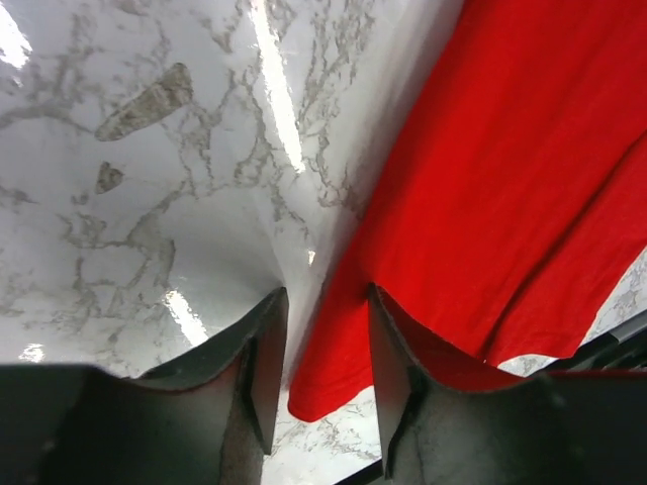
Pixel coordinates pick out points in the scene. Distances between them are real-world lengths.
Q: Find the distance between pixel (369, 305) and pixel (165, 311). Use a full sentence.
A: The actual distance between pixel (369, 305) and pixel (165, 311) is close to 0.072 m.
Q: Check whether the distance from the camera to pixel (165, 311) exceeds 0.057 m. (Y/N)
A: Y
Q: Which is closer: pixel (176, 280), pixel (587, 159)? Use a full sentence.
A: Out of pixel (176, 280) and pixel (587, 159), closest to the camera is pixel (176, 280).
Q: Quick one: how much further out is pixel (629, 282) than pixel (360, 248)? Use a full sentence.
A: Subtracting the depth of pixel (360, 248) from that of pixel (629, 282) gives 0.155 m.
